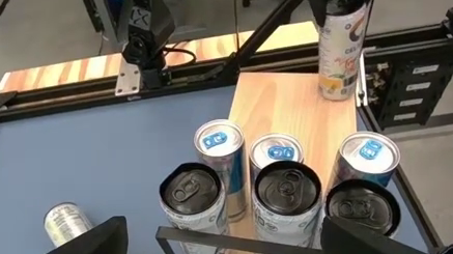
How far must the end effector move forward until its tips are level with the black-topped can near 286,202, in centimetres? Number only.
15.1

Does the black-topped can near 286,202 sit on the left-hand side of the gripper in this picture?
No.

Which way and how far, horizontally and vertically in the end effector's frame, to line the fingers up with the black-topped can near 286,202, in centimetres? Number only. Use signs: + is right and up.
6.4, -6.1

